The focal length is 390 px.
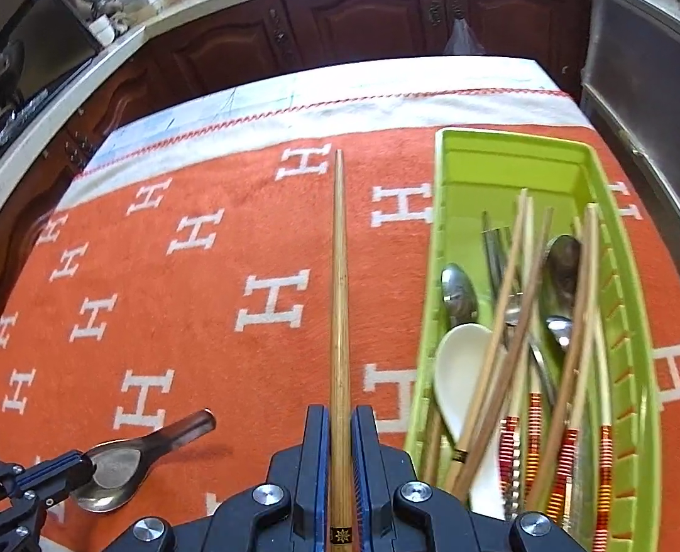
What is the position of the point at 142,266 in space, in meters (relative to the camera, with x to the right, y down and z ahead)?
(-0.173, -0.012, 0.310)

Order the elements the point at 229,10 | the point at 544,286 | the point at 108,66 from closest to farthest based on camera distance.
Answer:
the point at 544,286, the point at 108,66, the point at 229,10

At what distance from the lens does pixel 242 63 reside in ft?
2.820

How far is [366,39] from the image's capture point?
81.7 centimetres

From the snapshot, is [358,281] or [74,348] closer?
[358,281]

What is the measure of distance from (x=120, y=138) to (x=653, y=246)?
685 millimetres

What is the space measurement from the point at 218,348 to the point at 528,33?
0.999 meters

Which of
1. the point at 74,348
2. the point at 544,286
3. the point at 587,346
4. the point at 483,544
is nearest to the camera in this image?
the point at 483,544

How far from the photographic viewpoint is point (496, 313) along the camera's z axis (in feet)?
0.644

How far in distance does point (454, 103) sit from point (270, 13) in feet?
2.147

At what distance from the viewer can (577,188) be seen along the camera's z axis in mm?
252

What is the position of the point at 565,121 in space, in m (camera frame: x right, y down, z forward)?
(0.227, -0.165, 0.325)

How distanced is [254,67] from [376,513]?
3.343 feet

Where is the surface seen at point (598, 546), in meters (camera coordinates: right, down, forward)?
(0.128, 0.125, 0.121)

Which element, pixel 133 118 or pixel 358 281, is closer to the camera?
pixel 358 281

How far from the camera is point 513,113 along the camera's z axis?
1.120 feet

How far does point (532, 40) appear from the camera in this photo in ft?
2.488

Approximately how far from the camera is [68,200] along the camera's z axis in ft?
1.439

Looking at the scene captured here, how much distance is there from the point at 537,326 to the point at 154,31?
3.378ft

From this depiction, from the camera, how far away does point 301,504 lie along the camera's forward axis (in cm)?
7.1

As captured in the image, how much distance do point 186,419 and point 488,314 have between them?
0.182 m

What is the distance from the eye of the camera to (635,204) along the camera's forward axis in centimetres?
24.9

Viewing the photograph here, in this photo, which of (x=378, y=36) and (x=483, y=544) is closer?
(x=483, y=544)
